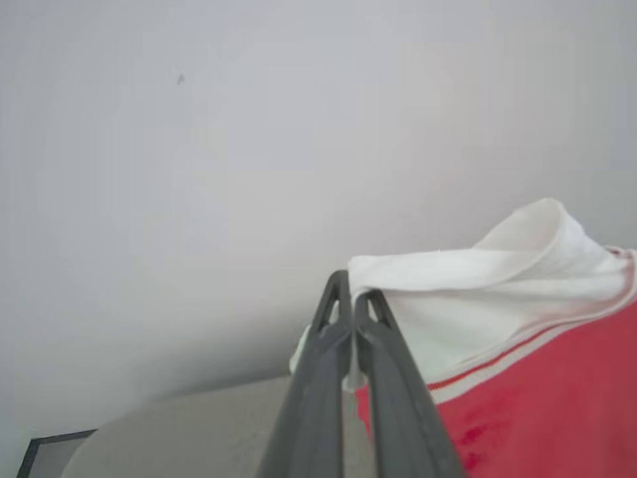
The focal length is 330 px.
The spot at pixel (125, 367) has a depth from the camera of 20.9 in.
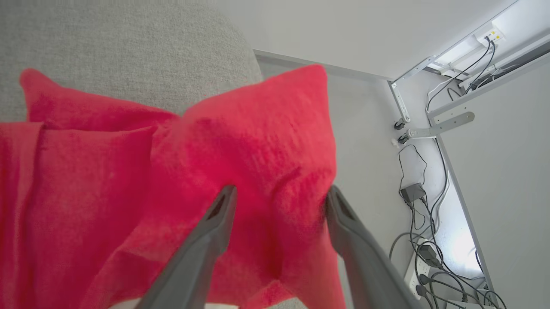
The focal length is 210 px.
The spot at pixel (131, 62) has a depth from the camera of 8.7 in.
